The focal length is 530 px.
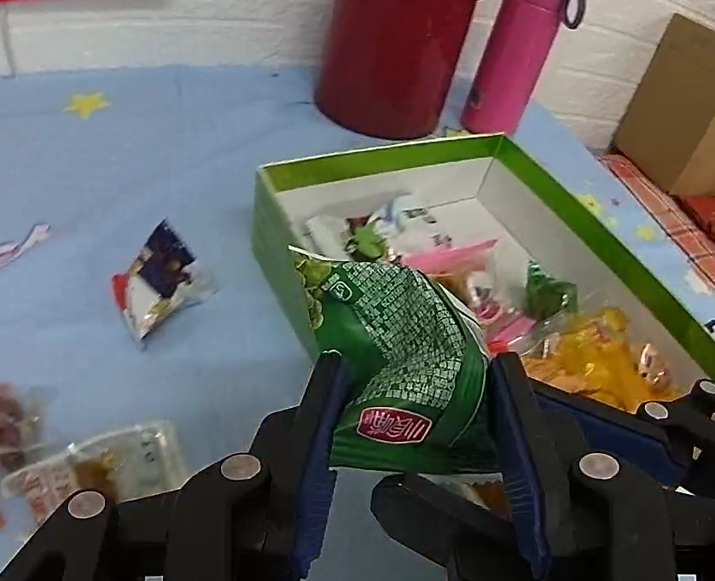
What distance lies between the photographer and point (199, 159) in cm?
41.3

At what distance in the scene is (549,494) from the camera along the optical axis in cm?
7.5

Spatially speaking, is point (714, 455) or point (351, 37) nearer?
point (714, 455)

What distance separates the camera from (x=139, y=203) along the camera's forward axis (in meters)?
0.366

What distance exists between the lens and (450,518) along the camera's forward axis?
95 millimetres

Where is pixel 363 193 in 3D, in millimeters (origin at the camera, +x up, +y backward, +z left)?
(69, -372, -4)

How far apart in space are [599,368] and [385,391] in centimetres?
20.7

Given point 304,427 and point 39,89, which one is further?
point 39,89

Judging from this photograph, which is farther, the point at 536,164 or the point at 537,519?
the point at 536,164

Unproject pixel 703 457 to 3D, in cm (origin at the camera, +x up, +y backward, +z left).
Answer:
(-4.6, -10.9, -8.7)

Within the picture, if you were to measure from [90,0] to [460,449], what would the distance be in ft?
1.744

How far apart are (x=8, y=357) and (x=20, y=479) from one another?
0.093 metres

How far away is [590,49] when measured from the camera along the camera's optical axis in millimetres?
630

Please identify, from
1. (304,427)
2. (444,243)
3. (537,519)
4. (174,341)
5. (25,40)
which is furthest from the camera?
(25,40)

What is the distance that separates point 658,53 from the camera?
650 mm

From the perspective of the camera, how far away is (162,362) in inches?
11.27

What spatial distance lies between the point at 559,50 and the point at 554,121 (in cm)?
12.3

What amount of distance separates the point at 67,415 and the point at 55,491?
6.1cm

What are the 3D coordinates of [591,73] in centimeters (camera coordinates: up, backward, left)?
(31.4, -66.6, -34.0)

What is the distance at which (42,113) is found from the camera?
414 mm

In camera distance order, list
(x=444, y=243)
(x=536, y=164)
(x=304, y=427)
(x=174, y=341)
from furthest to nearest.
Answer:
(x=536, y=164) → (x=444, y=243) → (x=174, y=341) → (x=304, y=427)

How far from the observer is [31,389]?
0.828 feet

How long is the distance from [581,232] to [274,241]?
0.715 feet
